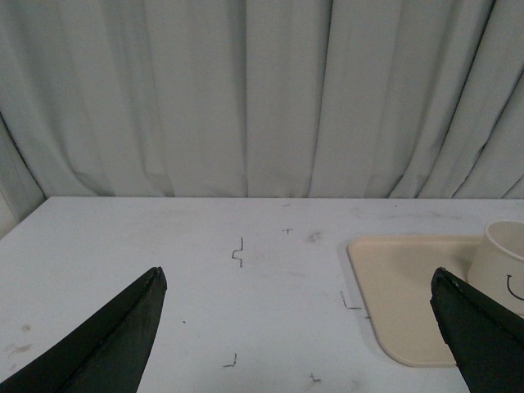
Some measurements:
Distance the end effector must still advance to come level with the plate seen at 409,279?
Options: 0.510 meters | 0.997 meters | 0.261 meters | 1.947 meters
0.261 meters
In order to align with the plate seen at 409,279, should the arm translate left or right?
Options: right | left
right
